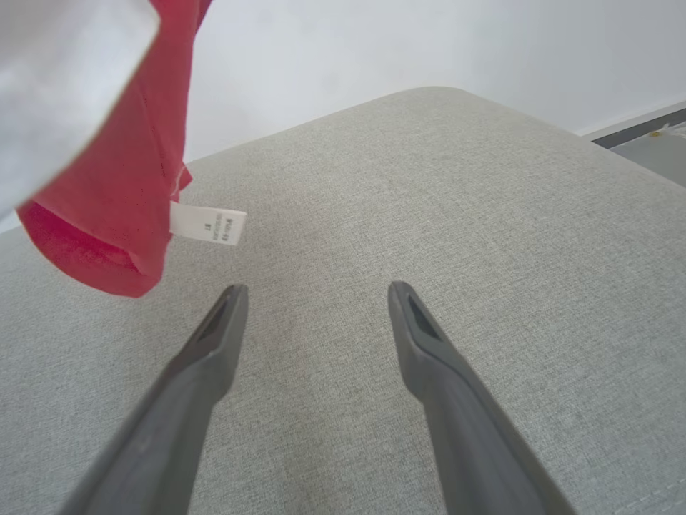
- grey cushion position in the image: (x=516, y=215)
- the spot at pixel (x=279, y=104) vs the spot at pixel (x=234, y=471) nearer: The spot at pixel (x=234, y=471)
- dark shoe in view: No
